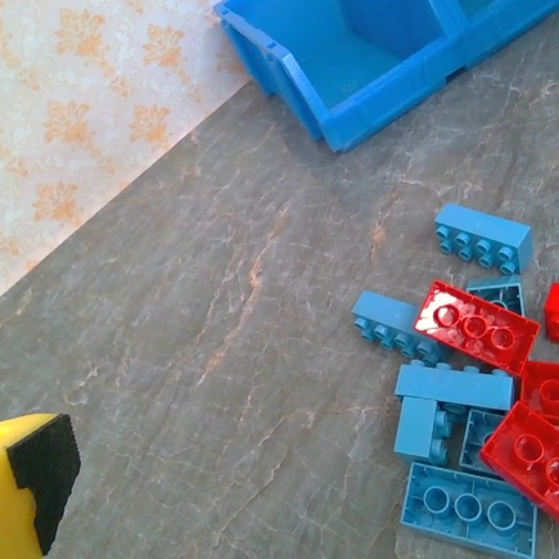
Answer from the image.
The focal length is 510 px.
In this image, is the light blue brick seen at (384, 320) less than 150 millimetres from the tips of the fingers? no
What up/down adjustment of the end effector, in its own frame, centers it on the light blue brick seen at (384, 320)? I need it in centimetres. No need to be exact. The up/down move of the end effector in its own frame that lines it up with the light blue brick seen at (384, 320) is 11 centimetres down.
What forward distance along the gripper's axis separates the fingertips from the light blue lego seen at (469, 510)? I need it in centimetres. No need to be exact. The light blue lego seen at (469, 510) is 10 centimetres ahead.
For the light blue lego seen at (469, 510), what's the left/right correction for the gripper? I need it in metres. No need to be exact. Should be 0.08 metres right.
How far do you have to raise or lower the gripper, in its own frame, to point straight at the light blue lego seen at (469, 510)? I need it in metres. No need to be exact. In the gripper's frame, the vertical correction needed to align with the light blue lego seen at (469, 510) is 0.16 metres down.
